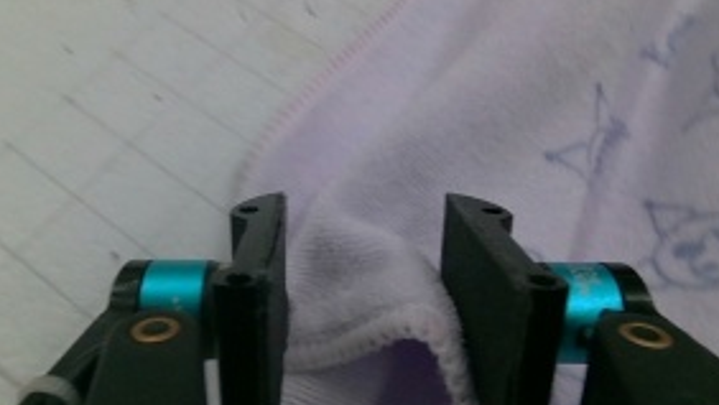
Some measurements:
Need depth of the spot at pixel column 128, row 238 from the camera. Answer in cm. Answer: about 13.0 centimetres
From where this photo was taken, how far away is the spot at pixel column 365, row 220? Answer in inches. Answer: about 4.7 inches
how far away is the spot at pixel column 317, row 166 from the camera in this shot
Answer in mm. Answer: about 132 millimetres
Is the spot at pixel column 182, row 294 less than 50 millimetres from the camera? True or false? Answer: false
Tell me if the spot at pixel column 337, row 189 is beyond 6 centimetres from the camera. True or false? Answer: true
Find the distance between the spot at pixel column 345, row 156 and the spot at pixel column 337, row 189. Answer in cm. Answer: about 1.3 centimetres
